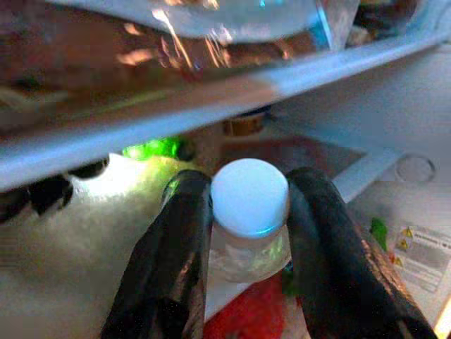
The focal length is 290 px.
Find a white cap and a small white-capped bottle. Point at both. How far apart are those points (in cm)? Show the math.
White cap: at (249, 188), depth ≈ 9.4 cm
Small white-capped bottle: at (237, 252), depth ≈ 10.9 cm
Offset in the image plane ≈ 2.5 cm
Depth offset = 10.9 - 9.4 = 1.5 cm
Distance = √(offset in the image plane² + depth offset²) = √(2.5² + 1.5²) = 2.9 cm
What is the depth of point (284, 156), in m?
0.426
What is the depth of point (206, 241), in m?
0.073
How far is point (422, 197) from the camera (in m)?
0.401
